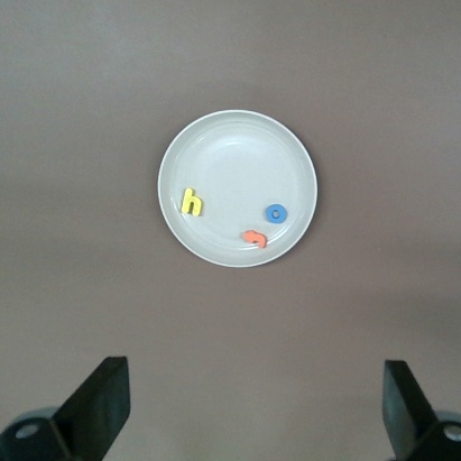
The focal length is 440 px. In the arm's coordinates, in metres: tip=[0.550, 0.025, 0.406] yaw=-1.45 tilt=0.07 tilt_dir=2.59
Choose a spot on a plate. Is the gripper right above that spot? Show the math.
Plate: at (237, 175)
Going straight down, the gripper lands at: (290, 204)
Error right in the picture ≈ -0.069 m
Error up in the picture ≈ 0.038 m
Picture right, in the arm's axes = (cos(yaw), sin(yaw)) = (cos(-1.45), sin(-1.45)) = (0.121, -0.993)
Picture up, in the arm's axes = (-sin(yaw), cos(yaw)) = (0.993, 0.121)
Move = error right · picture right + error up · picture up = -0.069 · (0.121, -0.993) + 0.038 · (0.993, 0.121) = (0.029, 0.073) m
Goal = tip + move = (0.550, 0.025) + (0.029, 0.073) = (0.579, 0.098) m
Length of the move = √(0.029² + 0.073²) = 0.079 m
Lined up (within 0.02 m)? 0.079 ≥ 0.02, so no
